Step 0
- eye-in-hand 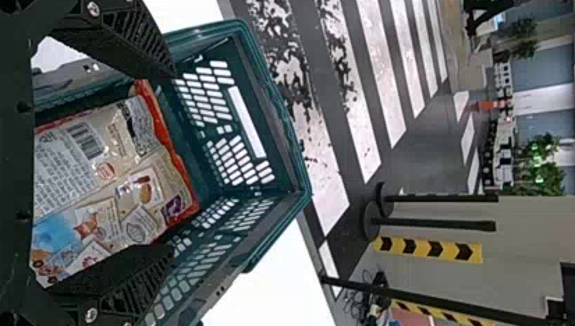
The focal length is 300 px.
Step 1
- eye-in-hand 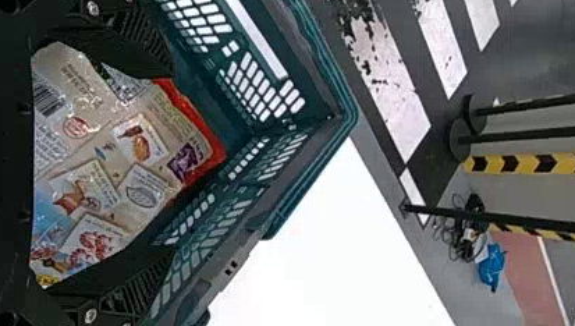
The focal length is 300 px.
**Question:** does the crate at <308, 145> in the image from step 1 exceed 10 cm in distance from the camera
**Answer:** Yes

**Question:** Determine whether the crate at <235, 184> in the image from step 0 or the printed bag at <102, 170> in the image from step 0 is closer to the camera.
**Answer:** printed bag

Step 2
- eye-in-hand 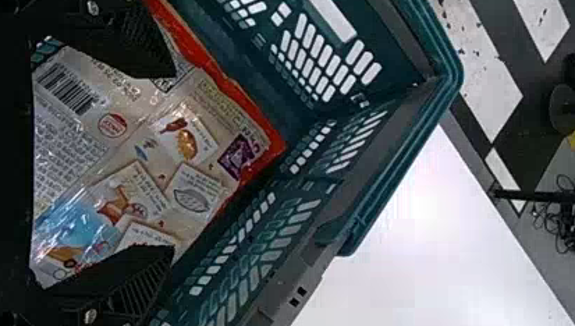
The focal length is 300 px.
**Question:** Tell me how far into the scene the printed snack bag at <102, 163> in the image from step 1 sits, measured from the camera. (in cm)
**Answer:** 22.4

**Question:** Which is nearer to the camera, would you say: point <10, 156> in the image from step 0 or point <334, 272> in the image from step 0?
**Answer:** point <10, 156> in the image from step 0

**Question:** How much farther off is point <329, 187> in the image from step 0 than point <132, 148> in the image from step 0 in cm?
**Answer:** 178.9

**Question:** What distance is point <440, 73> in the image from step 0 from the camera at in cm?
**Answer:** 500.2

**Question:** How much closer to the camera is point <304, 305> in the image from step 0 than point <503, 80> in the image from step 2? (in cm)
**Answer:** 107.2

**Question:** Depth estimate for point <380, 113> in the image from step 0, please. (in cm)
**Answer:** 288.4

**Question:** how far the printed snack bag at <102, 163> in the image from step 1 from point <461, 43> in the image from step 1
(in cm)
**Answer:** 271.0

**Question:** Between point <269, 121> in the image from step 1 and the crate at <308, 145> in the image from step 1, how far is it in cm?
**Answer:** 9.0

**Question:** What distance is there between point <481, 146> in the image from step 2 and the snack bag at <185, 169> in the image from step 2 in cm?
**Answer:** 173.7

